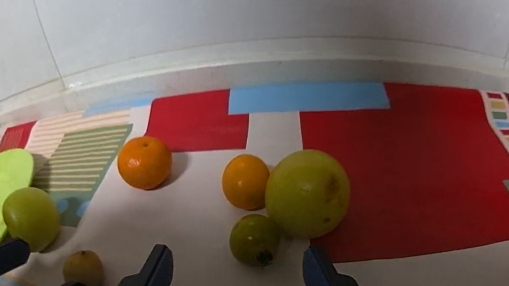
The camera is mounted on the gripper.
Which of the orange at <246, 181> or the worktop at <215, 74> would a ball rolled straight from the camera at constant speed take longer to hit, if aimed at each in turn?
the worktop
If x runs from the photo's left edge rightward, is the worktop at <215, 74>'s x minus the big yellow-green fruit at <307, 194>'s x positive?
no
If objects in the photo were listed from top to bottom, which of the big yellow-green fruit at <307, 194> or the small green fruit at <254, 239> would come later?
the small green fruit
